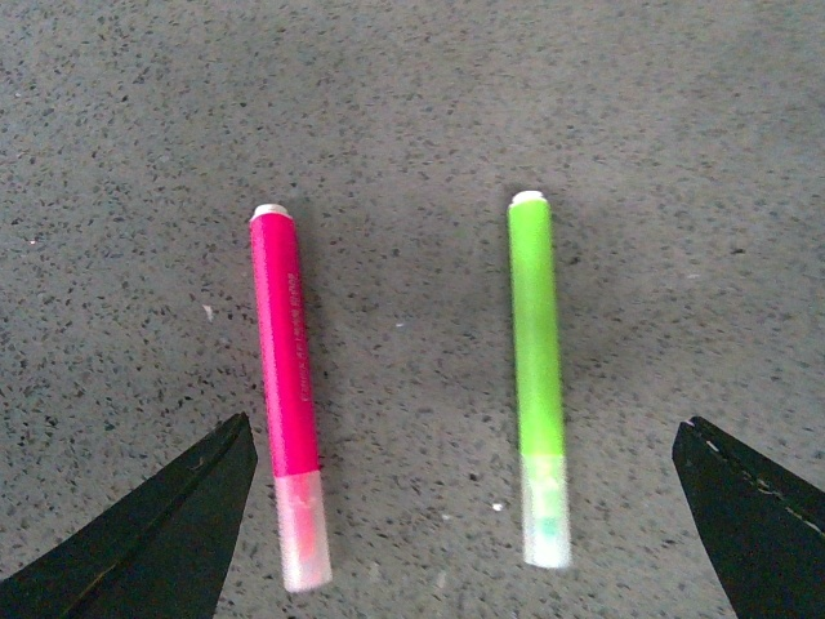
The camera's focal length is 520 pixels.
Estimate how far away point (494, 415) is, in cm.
18.3
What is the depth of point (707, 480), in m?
0.088
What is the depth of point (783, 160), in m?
0.212
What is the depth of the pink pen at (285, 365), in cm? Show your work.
Real size ~ 12.9 cm
Endpoints: (269, 206), (308, 588)
Size in pixels = sqrt((308 - 269)**2 + (588 - 206)**2) = 384 px
Distance = focal length * real size / size in pixels = 520 * 12.9 / 384 = 17.5 cm
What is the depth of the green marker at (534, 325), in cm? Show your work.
Real size ~ 13.1 cm
Endpoints: (527, 191), (548, 567)
Size in pixels = sqrt((548 - 527)**2 + (567 - 191)**2) = 377 px
Distance = focal length * real size / size in pixels = 520 * 13.1 / 377 = 18.1 cm
